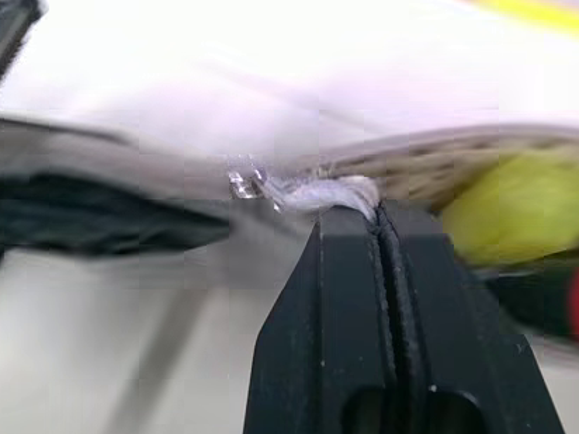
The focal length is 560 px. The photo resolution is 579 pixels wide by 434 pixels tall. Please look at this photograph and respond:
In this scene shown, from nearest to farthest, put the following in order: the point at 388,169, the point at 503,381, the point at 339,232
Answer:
the point at 503,381
the point at 339,232
the point at 388,169

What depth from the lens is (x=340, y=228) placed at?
0.09 metres

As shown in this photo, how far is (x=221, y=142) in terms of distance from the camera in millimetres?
311

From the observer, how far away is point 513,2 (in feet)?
1.27

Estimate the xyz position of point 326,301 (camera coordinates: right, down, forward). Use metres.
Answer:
(0.005, 0.010, 0.068)

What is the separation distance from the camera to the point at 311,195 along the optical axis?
103 millimetres

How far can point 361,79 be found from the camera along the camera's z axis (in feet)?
1.14

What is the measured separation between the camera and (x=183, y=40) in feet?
1.23

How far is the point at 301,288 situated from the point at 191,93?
0.29 metres

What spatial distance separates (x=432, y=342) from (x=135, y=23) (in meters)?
0.38

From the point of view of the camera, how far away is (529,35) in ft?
1.21

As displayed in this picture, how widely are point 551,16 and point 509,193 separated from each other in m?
0.28

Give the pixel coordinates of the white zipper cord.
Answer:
(291, 190)

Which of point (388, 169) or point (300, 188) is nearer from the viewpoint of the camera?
point (300, 188)

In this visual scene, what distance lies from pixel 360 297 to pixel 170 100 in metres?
0.29

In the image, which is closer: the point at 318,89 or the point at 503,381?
the point at 503,381

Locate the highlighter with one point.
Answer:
(530, 205)

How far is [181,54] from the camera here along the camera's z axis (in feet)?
1.20

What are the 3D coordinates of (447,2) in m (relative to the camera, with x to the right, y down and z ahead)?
(0.119, -0.161, 0.401)
